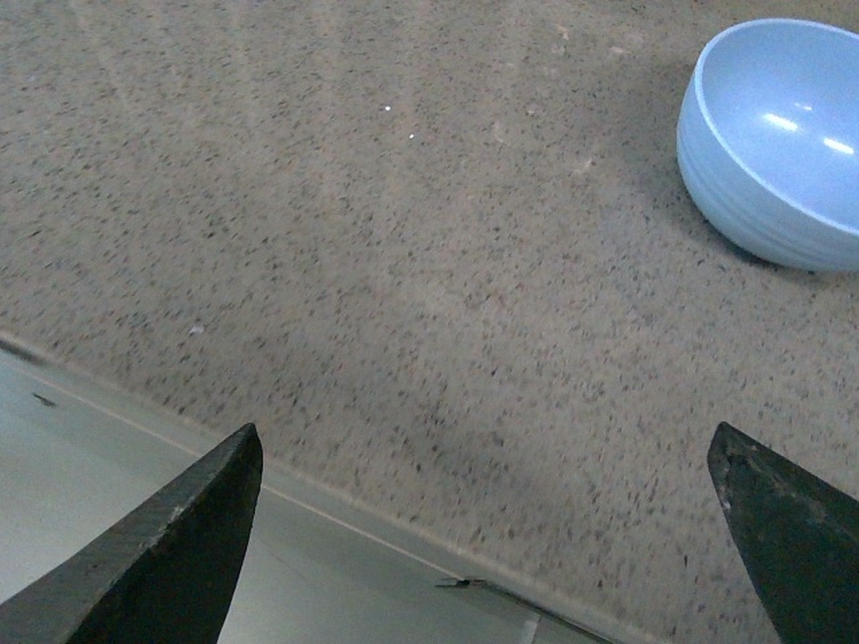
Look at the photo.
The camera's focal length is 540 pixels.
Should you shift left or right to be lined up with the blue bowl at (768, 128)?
Right
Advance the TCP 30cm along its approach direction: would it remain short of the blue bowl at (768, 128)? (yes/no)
No
